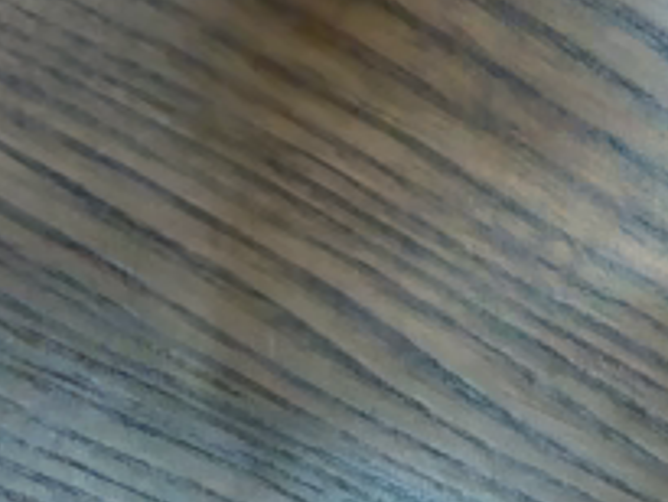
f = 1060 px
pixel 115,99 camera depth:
0.121 metres
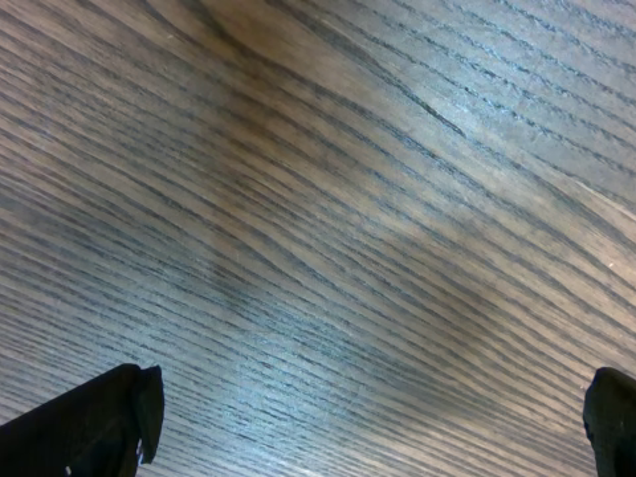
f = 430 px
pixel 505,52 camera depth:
0.107 metres
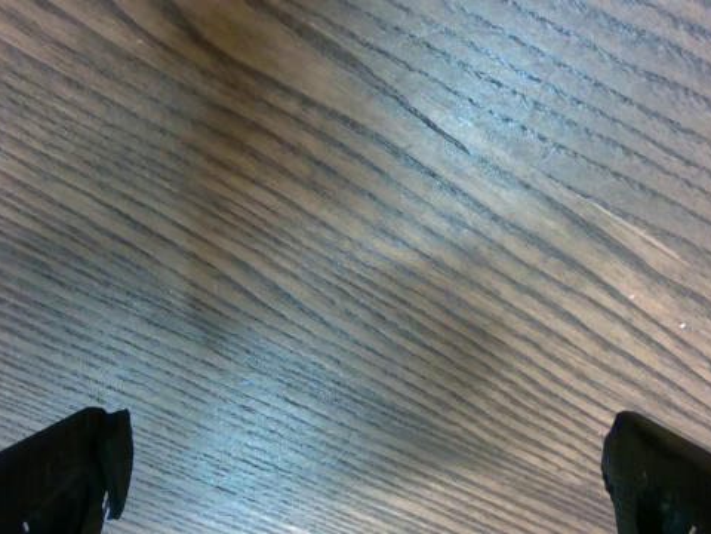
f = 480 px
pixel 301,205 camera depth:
0.117 metres
